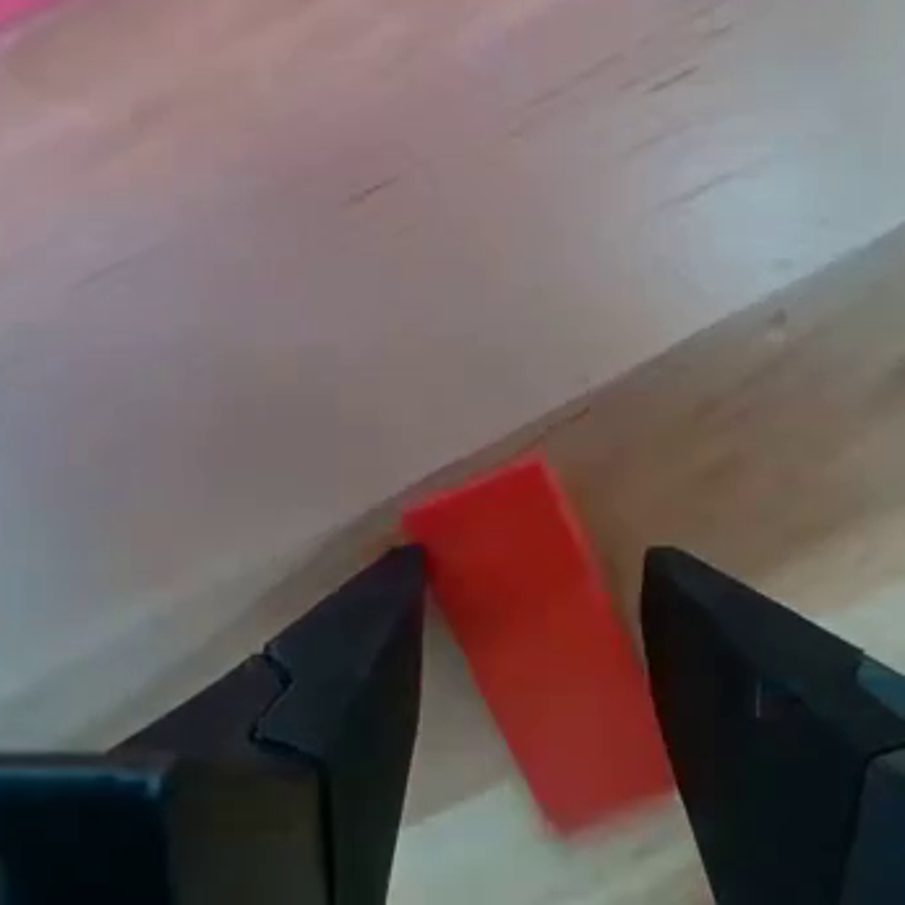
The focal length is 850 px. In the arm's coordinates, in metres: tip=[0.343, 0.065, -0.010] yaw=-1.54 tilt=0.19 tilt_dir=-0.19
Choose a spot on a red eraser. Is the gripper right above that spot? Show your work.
Red eraser: at (528, 635)
Where the gripper would land: (545, 585)
Error right in the picture ≈ -0.002 m
Error up in the picture ≈ -0.007 m
Picture right, in the arm's axes = (cos(yaw), sin(yaw)) = (cos(-1.54), sin(-1.54)) = (0.031, -1.000)
Picture up, in the arm's axes = (-sin(yaw), cos(yaw)) = (1.000, 0.031)
Move = error right × picture right + error up × picture up = -0.002 × (0.031, -1.000) + (-0.007) × (1.000, 0.031) = (-0.007, 0.002) m
Goal = tip + move = (0.343, 0.065) + (-0.007, 0.002) = (0.336, 0.067) m
Length of the move = √((-0.007)² + 0.002²) = 0.007 m
Lined up (within 0.02 m)? 0.007 < 0.02, so yes
